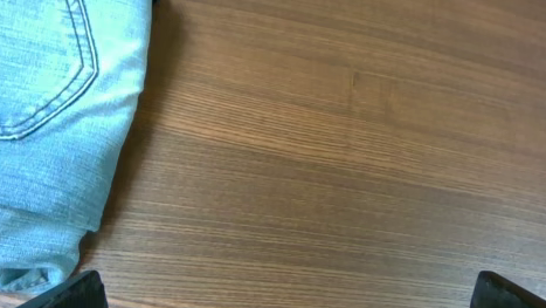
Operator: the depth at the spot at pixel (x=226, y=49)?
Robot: Roughly 33.4 centimeters.
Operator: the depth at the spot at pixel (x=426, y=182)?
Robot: Roughly 32.1 centimeters.
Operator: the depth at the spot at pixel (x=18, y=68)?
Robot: Roughly 24.2 centimeters.
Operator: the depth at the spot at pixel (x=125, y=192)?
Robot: Roughly 27.0 centimeters.
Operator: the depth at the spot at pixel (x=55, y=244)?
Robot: Roughly 22.6 centimeters.
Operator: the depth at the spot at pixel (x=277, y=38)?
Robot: Roughly 35.0 centimeters.
